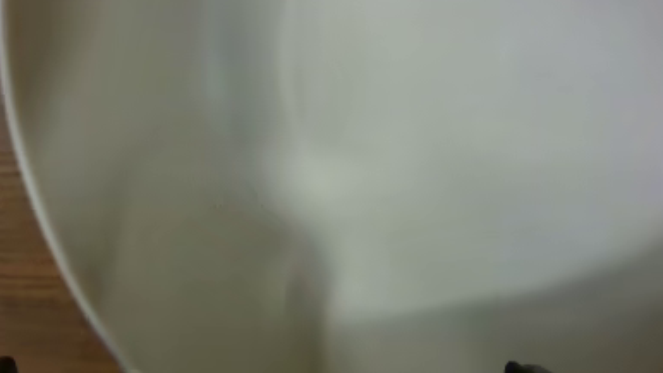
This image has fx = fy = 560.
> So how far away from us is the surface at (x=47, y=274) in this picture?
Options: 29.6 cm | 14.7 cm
14.7 cm
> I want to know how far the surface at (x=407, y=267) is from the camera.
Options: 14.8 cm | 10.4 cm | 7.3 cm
14.8 cm
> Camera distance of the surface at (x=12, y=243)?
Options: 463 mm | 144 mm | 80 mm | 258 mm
144 mm
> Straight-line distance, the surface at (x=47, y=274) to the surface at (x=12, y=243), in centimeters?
1.2 cm
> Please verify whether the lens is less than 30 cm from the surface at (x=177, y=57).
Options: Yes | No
Yes
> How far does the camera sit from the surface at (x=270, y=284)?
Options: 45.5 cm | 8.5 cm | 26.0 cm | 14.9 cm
14.9 cm
